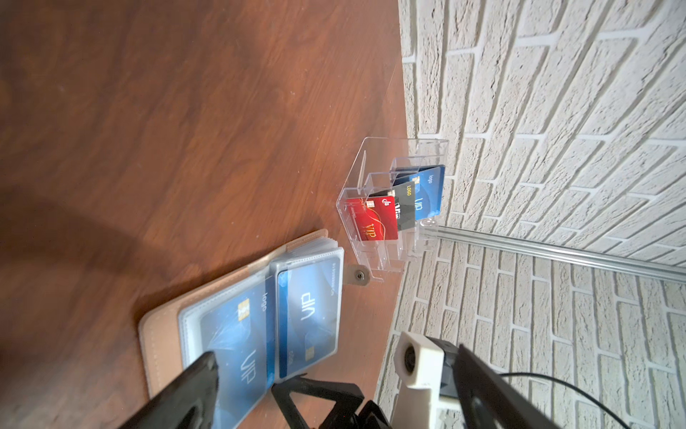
L/R of the black VIP card at [401, 191] w.r.t. gripper: right
the blue VIP card at [427, 179] sideways distance from gripper: 10.5 cm right
the red VIP card at [372, 213] L-R distance from jaws: 4.3 cm right
jaw tips to the black VIP card at [401, 191] forward along the tool axis: 19.9 cm
end effector to the blue VIP card at [427, 179] axial: 20.9 cm
